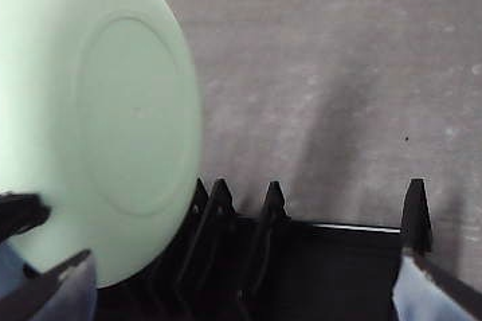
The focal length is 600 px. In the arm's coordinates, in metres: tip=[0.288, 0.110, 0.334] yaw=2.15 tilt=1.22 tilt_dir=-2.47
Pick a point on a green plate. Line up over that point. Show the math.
Green plate: pixel (83, 117)
Going straight down, the gripper lands: below the image
Gap right in the image ≈ -0.114 m
Gap up in the image ≈ 0.178 m
Image right, in the arm's axes = (cos(yaw), sin(yaw)) = (cos(2.15), sin(2.15)) = (-0.547, 0.837)
Image up, in the arm's axes = (-sin(yaw), cos(yaw)) = (-0.837, -0.547)
Move = gap right × image right + gap up × image up = -0.114 × (-0.547, 0.837) + 0.178 × (-0.837, -0.547) = (-0.087, -0.193) m
Target = tip + move = (0.288, 0.110) + (-0.087, -0.193) = (0.201, -0.083) m
Distance to move = √((-0.087)² + (-0.193)²) = 0.212 m
Lined up before the move (within 0.02 m)? 0.212 ≥ 0.02, so no
